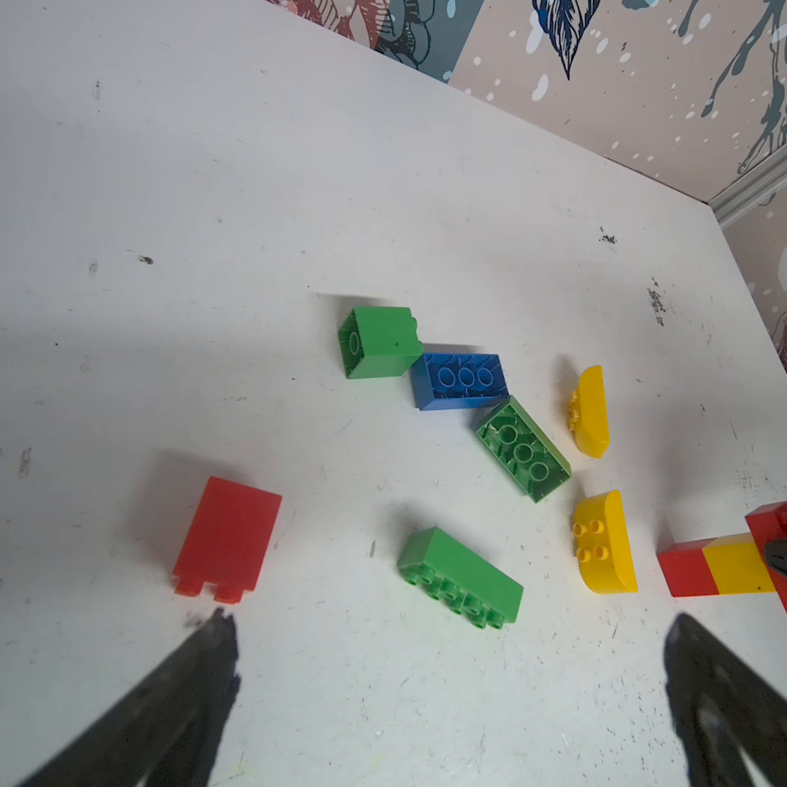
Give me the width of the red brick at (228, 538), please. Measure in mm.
Approximately 32 millimetres
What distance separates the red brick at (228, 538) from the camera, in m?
Approximately 0.184 metres
